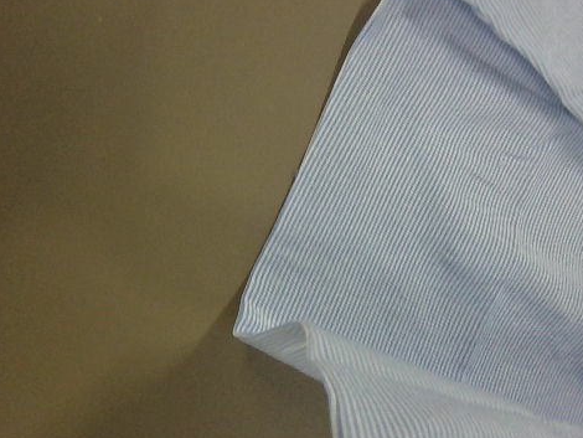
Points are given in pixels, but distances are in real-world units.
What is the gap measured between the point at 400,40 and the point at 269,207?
0.381 feet

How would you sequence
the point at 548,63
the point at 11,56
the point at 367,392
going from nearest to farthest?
the point at 367,392 < the point at 11,56 < the point at 548,63

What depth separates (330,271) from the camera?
29.9 cm

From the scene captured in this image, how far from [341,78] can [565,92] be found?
141 mm

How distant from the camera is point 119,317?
0.268 meters

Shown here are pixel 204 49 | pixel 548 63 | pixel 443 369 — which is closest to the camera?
pixel 204 49

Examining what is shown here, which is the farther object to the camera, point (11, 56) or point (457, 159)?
point (457, 159)

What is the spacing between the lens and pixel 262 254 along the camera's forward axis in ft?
0.941

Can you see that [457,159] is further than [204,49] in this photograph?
Yes

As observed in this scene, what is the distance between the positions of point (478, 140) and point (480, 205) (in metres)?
0.037

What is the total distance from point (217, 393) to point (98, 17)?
0.609ft

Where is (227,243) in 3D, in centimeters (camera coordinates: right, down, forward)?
(-3.1, 1.2, 28.2)

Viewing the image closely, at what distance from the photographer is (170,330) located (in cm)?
27.4

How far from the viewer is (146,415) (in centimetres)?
27.1

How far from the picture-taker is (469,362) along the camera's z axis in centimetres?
31.6

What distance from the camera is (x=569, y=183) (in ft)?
1.120

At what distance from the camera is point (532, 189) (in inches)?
13.12

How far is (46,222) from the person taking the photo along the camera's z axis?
259 mm

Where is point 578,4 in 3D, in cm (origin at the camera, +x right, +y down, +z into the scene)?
(17.1, -12.8, 34.4)

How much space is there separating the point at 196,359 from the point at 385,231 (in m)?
0.117

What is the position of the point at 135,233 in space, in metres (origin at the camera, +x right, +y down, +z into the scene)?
(-0.073, 0.007, 0.270)

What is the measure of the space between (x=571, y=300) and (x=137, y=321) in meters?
0.242

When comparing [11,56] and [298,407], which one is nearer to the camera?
[11,56]
